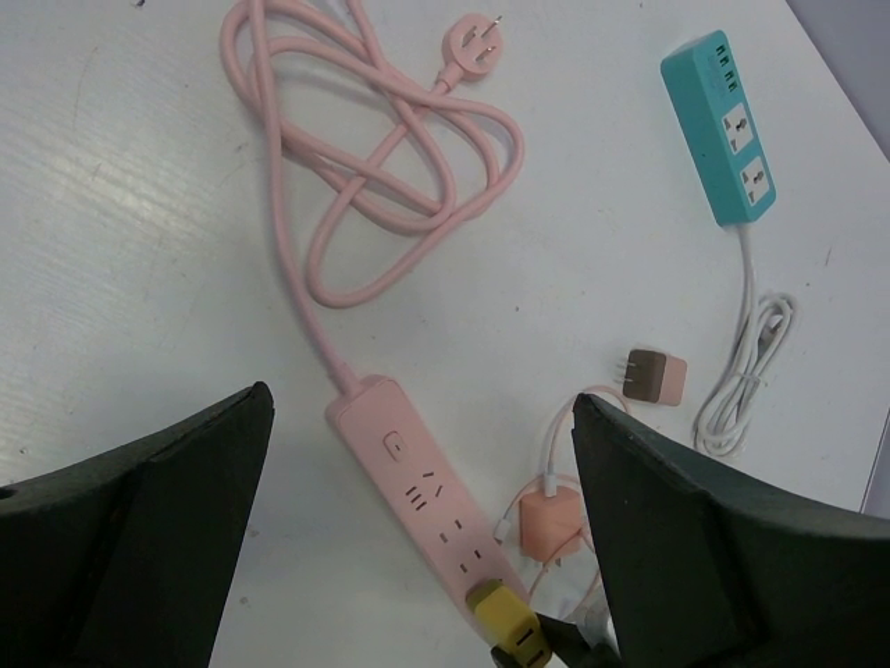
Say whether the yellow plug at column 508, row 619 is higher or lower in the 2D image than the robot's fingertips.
Lower

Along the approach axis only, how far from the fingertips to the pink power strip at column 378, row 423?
About 3.1 inches

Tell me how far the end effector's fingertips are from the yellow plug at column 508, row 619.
About 9.1 inches

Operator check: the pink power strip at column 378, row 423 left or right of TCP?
Left

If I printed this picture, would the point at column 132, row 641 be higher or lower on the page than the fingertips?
Lower

